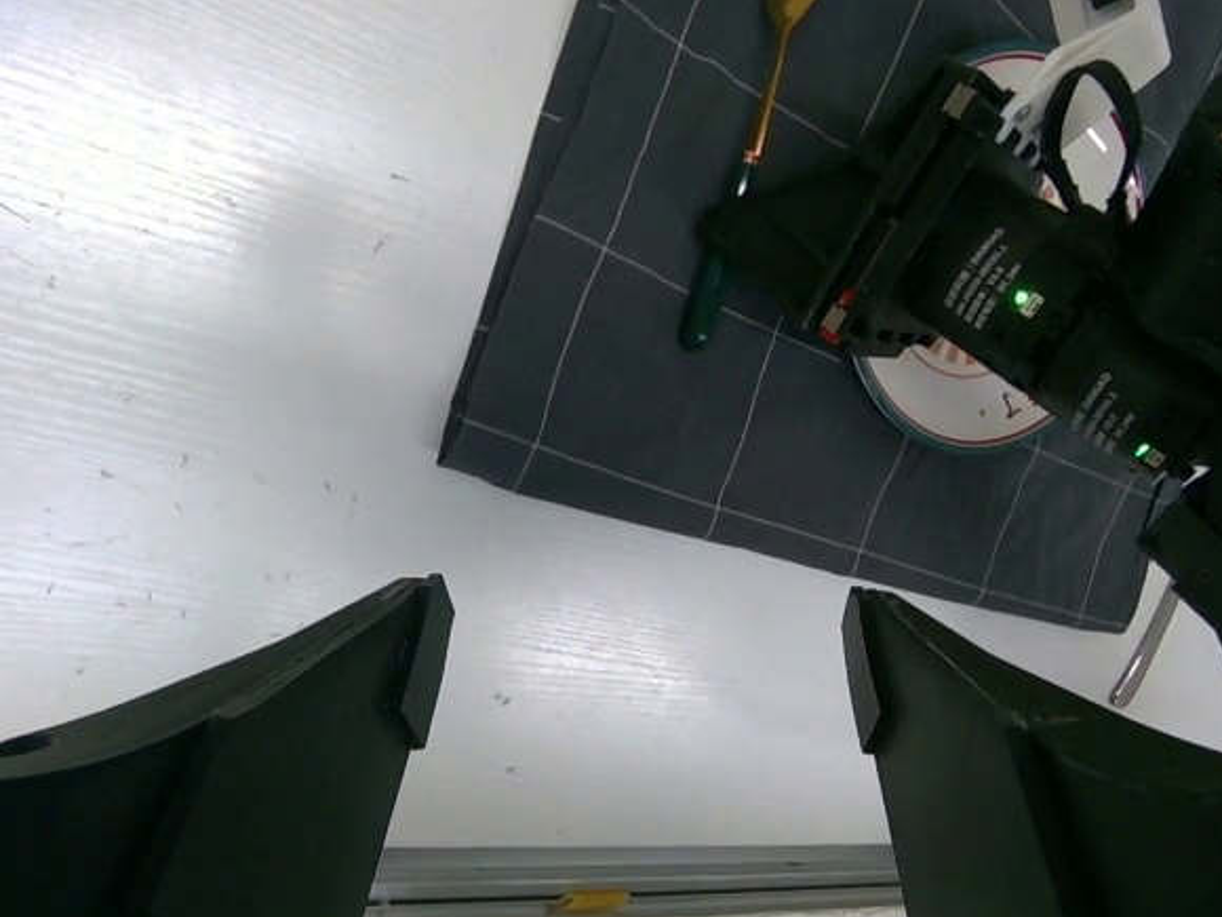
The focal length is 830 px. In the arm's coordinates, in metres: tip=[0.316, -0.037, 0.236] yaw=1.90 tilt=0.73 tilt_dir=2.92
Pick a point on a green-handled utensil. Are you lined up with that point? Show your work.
Green-handled utensil: pixel (708, 317)
Where the gripper would land if it went straight down: (435, 412)
Offset right in the image: about 0.122 m
Offset up in the image: about 0.038 m
Image right, in the arm's axes = (cos(yaw), sin(yaw)) = (cos(1.90), sin(1.90)) = (-0.323, 0.946)
Image up, in the arm's axes = (-sin(yaw), cos(yaw)) = (-0.946, -0.323)
Move = offset right * image right + offset up * image up = 0.122 * (-0.323, 0.946) + 0.038 * (-0.946, -0.323) = (-0.075, 0.103) m
New position = tip + move = (0.316, -0.037) + (-0.075, 0.103) = (0.241, 0.066) m
Distance to move = sqrt((-0.075)^2 + 0.103^2) = 0.127 m
Lined up (within 0.02 m)? 0.127 >= 0.02, so no
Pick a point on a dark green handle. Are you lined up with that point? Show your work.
Dark green handle: pixel (713, 275)
Where the gripper would land if it went straight down: (435, 412)
Offset right in the image: about 0.124 m
Offset up in the image: about 0.056 m
Image right, in the arm's axes = (cos(yaw), sin(yaw)) = (cos(1.90), sin(1.90)) = (-0.323, 0.946)
Image up, in the arm's axes = (-sin(yaw), cos(yaw)) = (-0.946, -0.323)
Move = offset right * image right + offset up * image up = 0.124 * (-0.323, 0.946) + 0.056 * (-0.946, -0.323) = (-0.093, 0.099) m
New position = tip + move = (0.316, -0.037) + (-0.093, 0.099) = (0.223, 0.062) m
Distance to move = sqrt((-0.093)^2 + 0.099^2) = 0.136 m
Lined up (within 0.02 m)? 0.136 >= 0.02, so no
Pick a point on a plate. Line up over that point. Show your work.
Plate: pixel (934, 391)
Where the gripper would land if it went straight down: (435, 412)
Offset right in the image: about 0.255 m
Offset up in the image: about -0.003 m
Image right, in the arm's axes = (cos(yaw), sin(yaw)) = (cos(1.90), sin(1.90)) = (-0.323, 0.946)
Image up, in the arm's axes = (-sin(yaw), cos(yaw)) = (-0.946, -0.323)
Move = offset right * image right + offset up * image up = 0.255 * (-0.323, 0.946) + (-0.003) * (-0.946, -0.323) = (-0.080, 0.242) m
New position = tip + move = (0.316, -0.037) + (-0.080, 0.242) = (0.236, 0.205) m
Distance to move = sqrt((-0.080)^2 + 0.242^2) = 0.255 m
Already lined up (within 0.02 m)? 0.255 >= 0.02, so no
